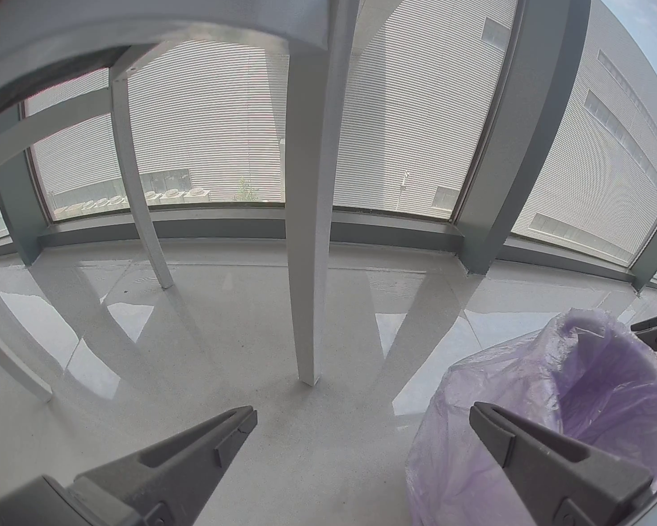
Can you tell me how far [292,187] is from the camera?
14.4cm

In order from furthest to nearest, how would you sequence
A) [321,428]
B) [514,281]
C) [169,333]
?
[514,281], [169,333], [321,428]

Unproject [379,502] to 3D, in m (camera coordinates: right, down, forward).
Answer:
(0.051, 0.277, 0.177)

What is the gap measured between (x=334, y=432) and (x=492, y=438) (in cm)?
25.5

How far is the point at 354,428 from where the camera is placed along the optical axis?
0.840ft

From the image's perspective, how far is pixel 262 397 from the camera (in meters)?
0.284

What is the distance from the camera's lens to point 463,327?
405 millimetres

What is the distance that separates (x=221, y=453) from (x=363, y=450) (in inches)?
10.02

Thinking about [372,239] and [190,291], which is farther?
[372,239]

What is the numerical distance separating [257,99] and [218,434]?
1.962ft

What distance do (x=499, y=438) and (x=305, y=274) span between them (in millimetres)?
158

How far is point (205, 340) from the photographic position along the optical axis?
0.352 metres

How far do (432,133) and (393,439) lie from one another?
2.084ft

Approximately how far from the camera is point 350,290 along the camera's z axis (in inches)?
18.53

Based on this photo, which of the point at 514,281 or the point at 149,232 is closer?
the point at 149,232

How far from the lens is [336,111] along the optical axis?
120 mm

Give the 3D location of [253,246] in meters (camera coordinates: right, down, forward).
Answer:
(-0.186, -0.042, 0.569)

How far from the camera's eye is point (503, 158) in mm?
423

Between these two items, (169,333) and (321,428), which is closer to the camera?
(321,428)

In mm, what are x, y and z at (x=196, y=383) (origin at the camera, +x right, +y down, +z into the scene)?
(-200, 169, 292)

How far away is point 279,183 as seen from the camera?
1.927 feet

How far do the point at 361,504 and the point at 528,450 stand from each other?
0.263 m

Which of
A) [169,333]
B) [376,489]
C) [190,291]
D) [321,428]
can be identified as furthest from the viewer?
[190,291]
